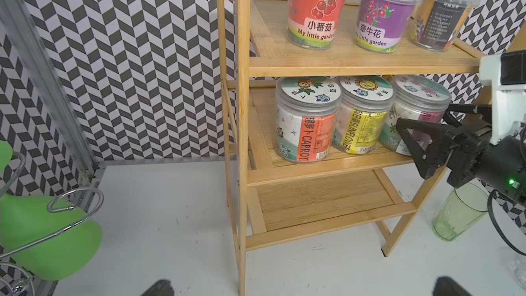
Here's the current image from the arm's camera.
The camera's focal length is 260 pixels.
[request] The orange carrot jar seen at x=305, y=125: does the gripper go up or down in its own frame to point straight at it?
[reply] Shift down.
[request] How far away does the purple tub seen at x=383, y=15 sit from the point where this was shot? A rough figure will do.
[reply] That's 27 cm.
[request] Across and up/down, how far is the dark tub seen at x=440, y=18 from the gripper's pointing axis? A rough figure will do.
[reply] The gripper should go 17 cm right and 6 cm up.
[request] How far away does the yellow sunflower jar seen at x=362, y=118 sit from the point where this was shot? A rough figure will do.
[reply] That's 34 cm.
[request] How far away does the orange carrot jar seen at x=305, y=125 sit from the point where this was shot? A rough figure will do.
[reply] That's 31 cm.
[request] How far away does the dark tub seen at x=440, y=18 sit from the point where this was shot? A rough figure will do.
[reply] That's 30 cm.
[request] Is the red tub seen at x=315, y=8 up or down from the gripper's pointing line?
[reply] In the end effector's frame, pointing straight at the red tub seen at x=315, y=8 requires the gripper to move up.
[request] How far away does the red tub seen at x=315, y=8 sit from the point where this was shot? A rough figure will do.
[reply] That's 25 cm.
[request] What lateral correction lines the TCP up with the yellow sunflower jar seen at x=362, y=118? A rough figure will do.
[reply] That's 9 cm right.
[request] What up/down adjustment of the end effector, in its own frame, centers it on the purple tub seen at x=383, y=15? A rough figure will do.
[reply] Should be 7 cm up.
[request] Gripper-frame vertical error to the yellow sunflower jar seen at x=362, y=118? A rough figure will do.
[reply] Shift 5 cm down.
